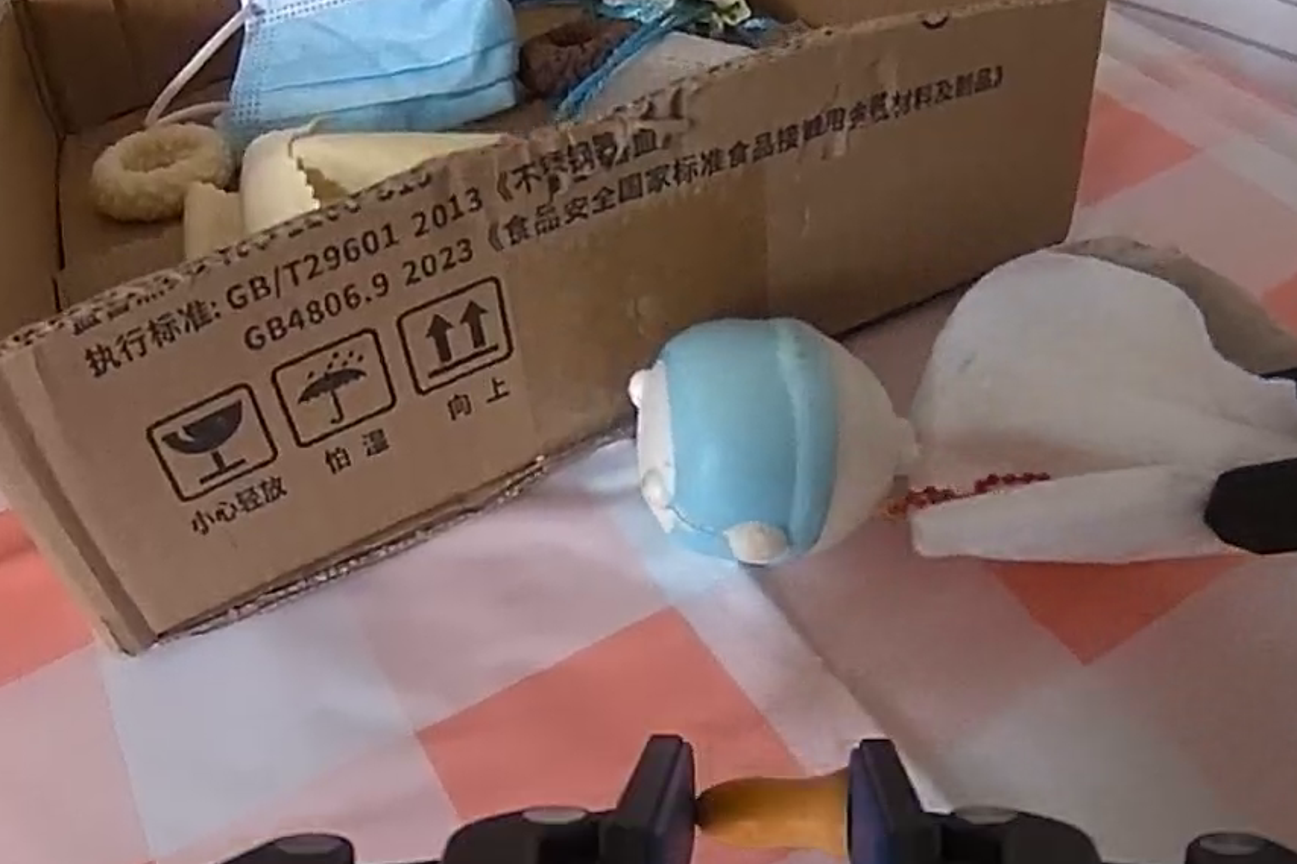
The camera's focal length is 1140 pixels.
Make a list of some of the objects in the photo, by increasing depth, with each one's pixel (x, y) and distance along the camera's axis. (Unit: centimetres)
cream cylindrical object: [213, 217]; 25.9 cm
beige ring: [146, 175]; 27.7 cm

